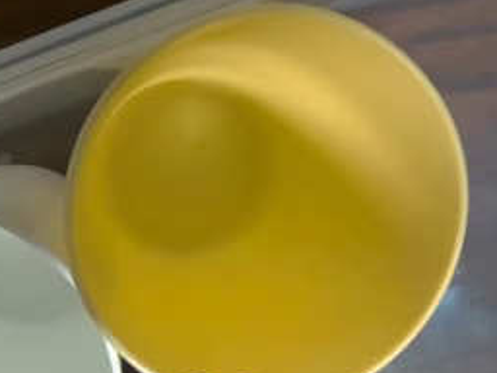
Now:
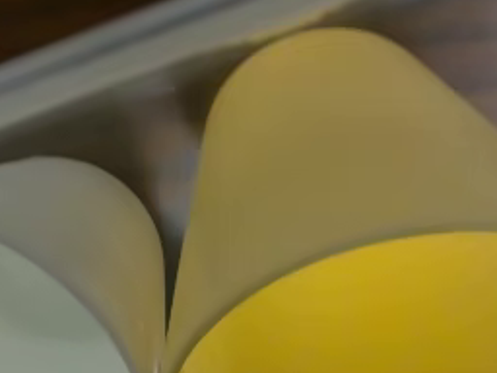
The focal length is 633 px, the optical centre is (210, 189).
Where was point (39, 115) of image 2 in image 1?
[7, 119]
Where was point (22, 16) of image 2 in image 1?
out of view
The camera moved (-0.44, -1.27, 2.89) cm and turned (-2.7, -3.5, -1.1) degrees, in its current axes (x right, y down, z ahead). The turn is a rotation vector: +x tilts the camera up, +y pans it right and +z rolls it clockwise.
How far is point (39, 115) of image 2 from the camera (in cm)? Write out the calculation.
Match in image 1: (7, 119)
Lens distortion: small
Corrected for the turn = (7, 119) rotated by (2.7, 3.5, 1.1) degrees = (49, 87)
Parallax in y = 87 - 115 = -28 px
Pixels from centre = 87 - 189 = -102 px
Depth = (focal length · move down - pixels from centre · move ahead) / parallax = (633 · (-1.27) - (-102) · 2.89) / (-28) = (-803.91 - (-294.78)) / (-28) = -509.13 / (-28) = 18.2 cm
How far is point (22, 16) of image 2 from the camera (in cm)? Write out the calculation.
Match in image 1: out of view, so can't triangulate
Depth by eye ≈ 16.7 cm
